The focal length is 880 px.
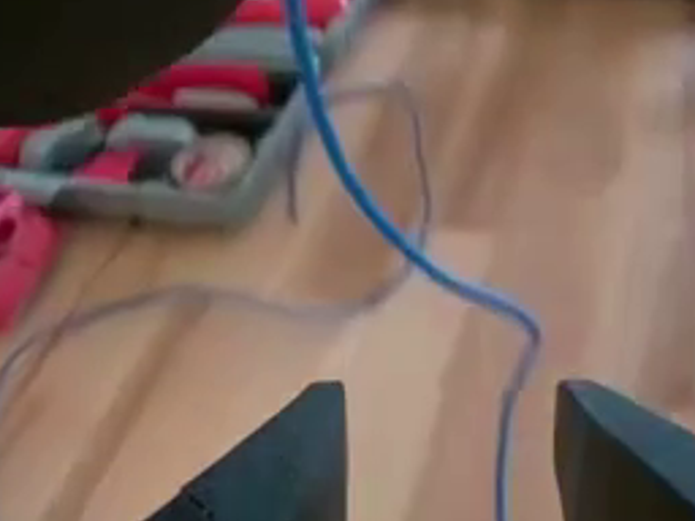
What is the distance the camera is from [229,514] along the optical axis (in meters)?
0.07

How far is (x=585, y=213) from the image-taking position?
0.39 m

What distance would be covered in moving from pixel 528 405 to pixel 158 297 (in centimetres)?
16.5

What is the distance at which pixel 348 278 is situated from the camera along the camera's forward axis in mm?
376

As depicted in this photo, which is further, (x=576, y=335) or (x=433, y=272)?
(x=433, y=272)

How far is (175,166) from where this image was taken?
0.42 metres

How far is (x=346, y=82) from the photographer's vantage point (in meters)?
0.48

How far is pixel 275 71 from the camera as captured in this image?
46.4 cm

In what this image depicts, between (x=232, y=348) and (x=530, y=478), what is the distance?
13.0 cm

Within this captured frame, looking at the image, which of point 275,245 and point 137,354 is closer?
point 137,354

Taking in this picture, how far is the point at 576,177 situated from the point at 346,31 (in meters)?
0.16

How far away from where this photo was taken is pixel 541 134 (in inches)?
17.01

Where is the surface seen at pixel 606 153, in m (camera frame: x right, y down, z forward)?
(0.123, -0.051, 0.416)

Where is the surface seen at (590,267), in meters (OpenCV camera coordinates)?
(0.100, 0.003, 0.363)

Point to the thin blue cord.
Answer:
[414,256]

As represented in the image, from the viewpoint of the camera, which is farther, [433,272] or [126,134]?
[126,134]

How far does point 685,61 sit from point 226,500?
17.70 inches

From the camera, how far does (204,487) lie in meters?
0.07
